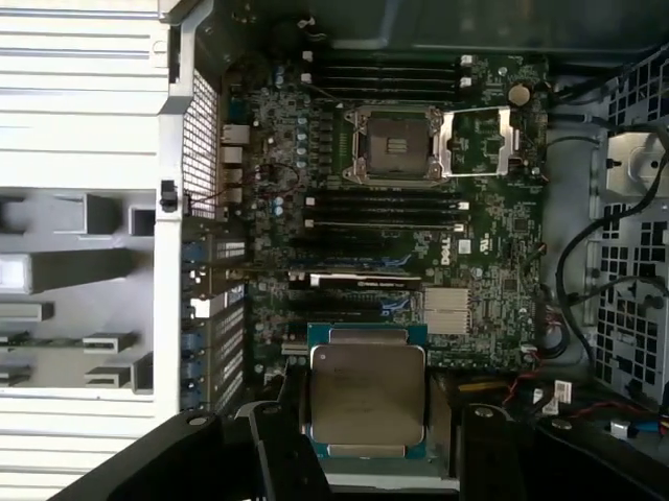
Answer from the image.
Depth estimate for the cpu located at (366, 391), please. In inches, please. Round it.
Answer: about 6 in
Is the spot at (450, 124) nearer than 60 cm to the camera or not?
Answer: yes
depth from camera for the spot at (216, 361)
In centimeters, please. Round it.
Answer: about 32 cm
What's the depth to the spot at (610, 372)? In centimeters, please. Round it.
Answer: about 38 cm
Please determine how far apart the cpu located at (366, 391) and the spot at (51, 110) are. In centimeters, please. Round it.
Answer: about 45 cm
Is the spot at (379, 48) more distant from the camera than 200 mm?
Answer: yes
